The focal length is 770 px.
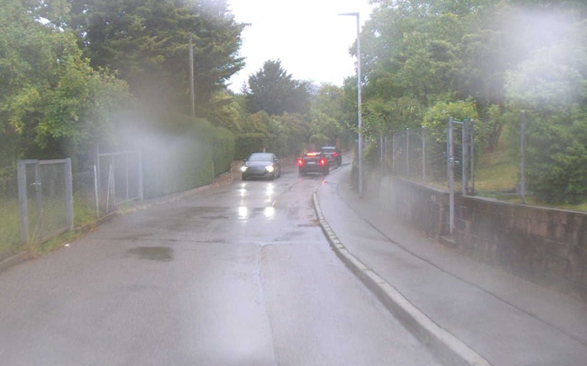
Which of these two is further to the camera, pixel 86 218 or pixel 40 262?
pixel 86 218

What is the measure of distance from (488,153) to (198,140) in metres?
13.8

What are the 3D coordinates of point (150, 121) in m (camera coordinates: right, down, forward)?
(-4.34, -1.80, 23.39)

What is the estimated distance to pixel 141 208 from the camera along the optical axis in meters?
20.3

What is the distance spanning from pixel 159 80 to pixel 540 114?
36.9 metres

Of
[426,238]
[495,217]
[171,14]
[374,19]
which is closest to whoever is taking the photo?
[495,217]

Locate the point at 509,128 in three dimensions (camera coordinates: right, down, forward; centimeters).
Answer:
(297, -72, 1085)

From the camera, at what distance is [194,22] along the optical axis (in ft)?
143

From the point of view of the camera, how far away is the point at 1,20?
1637cm

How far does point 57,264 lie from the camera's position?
406 inches

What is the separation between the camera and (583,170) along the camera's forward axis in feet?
31.9

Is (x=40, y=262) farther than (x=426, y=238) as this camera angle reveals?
No

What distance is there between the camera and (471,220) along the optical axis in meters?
11.5

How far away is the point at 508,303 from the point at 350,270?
3157 mm

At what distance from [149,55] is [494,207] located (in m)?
29.5

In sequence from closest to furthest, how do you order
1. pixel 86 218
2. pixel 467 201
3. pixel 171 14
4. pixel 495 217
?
1. pixel 495 217
2. pixel 467 201
3. pixel 86 218
4. pixel 171 14

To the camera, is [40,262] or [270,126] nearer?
[40,262]

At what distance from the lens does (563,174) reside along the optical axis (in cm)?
995

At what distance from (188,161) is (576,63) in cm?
2107

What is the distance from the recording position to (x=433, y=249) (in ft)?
38.4

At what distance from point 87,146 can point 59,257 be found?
1288 cm

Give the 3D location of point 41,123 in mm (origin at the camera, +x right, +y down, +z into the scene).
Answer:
(-5576, -1240, 16802)

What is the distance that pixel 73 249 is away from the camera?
39.1ft
